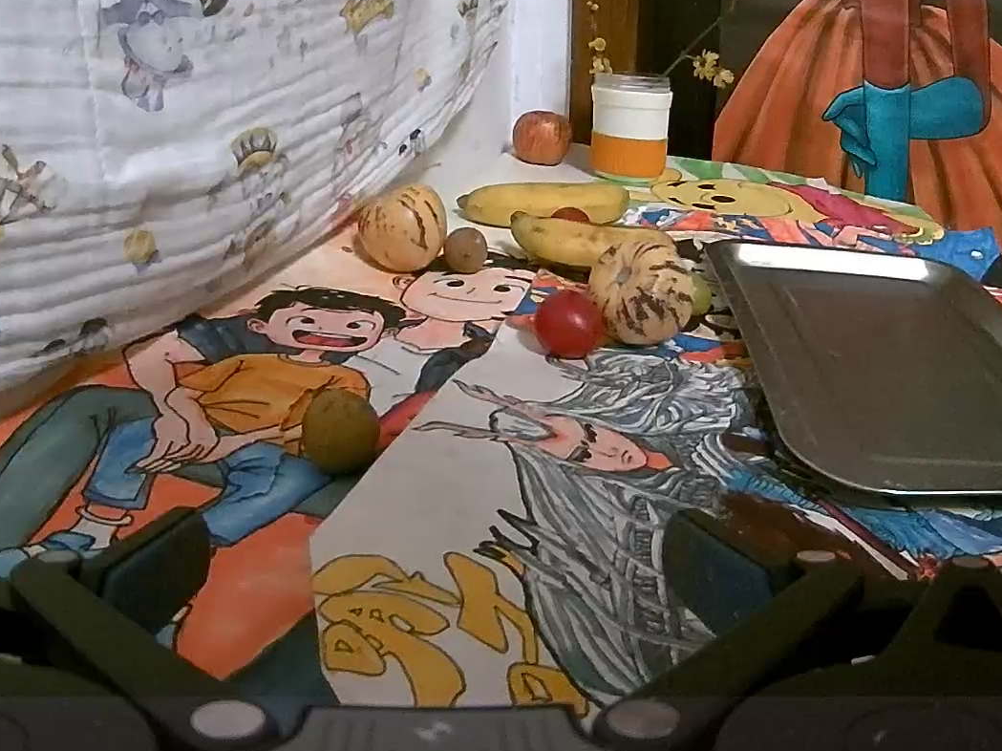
Input: Is the red tomato at (569, 324)'s width under 2 cm? Write 1 for yes and 0 for no.
Output: 0
Input: Is the small brown fruit at (341, 428)'s width under 6 cm? Write 1 for yes and 0 for no.
Output: 1
Input: Work out how far the small brown fruit at (341, 428) is from the red tomato at (569, 324). I need it in centimeters.
Output: Approximately 13.0 cm.
Input: Compare the depth of the red tomato at (569, 324) and the small brown fruit at (341, 428); which is closer to the camera?
Output: The small brown fruit.
